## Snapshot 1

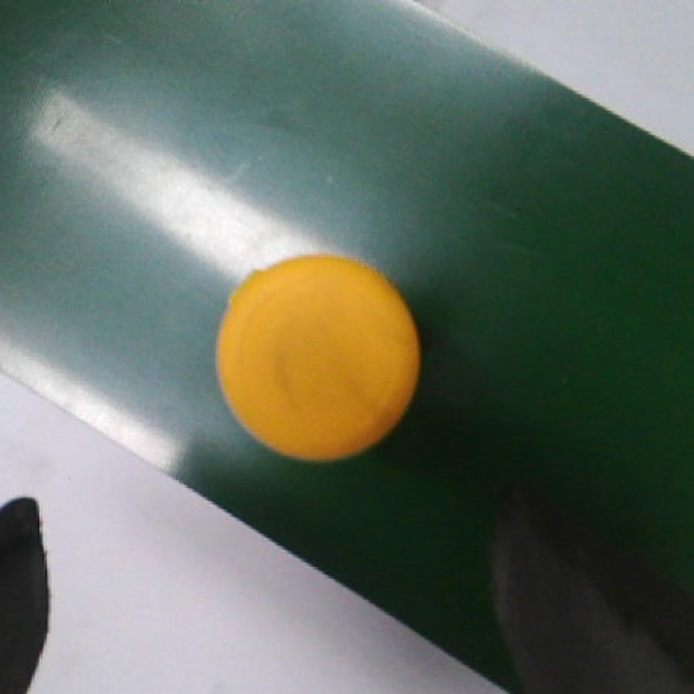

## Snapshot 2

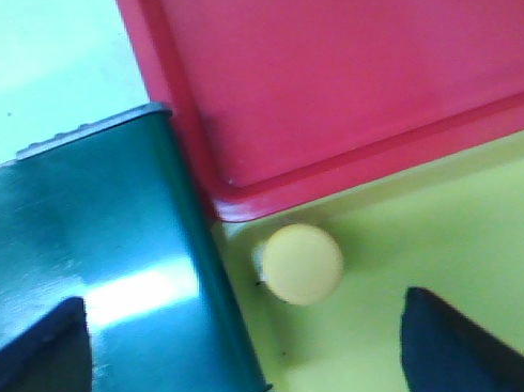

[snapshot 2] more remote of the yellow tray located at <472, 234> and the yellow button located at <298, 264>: the yellow tray
